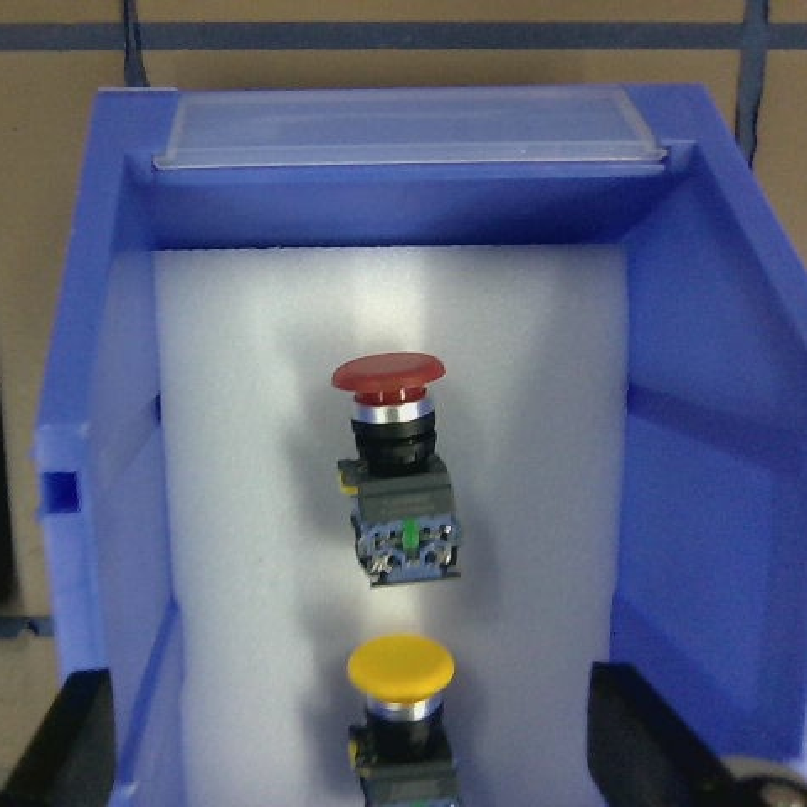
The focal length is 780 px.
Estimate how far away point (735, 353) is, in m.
0.224
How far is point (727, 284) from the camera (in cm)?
22.6
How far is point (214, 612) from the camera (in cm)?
30.2
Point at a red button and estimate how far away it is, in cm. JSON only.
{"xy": [384, 379], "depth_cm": 25.4}
